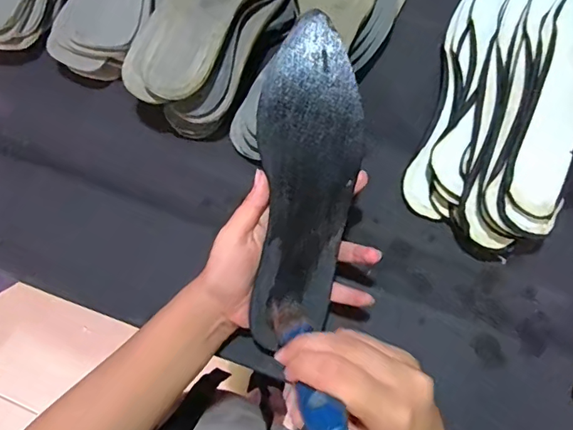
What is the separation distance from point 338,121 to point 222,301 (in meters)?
0.157

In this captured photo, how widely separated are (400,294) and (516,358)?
106 millimetres

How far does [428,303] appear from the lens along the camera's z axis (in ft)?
1.378

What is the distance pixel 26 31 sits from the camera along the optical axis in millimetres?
442

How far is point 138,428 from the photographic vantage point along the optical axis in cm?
37.1

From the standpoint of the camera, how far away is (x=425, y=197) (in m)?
0.434

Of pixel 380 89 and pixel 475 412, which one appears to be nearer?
pixel 475 412

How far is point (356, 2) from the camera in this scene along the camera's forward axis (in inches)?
17.59

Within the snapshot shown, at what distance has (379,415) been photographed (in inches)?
9.22

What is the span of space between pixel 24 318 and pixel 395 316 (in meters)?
1.219

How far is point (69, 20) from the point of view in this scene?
0.426m

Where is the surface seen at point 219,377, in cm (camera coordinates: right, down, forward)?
(-8.9, 21.8, 66.1)

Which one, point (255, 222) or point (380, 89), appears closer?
point (255, 222)

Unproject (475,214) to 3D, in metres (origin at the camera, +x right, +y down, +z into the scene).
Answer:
(0.155, -0.001, 0.389)

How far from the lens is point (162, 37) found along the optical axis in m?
0.394

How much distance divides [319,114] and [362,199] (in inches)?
4.52

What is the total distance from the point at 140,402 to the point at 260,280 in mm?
127

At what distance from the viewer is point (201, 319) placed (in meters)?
0.363

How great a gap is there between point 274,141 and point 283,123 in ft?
0.048

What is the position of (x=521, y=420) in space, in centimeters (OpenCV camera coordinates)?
(19.0, 16.4, 38.6)
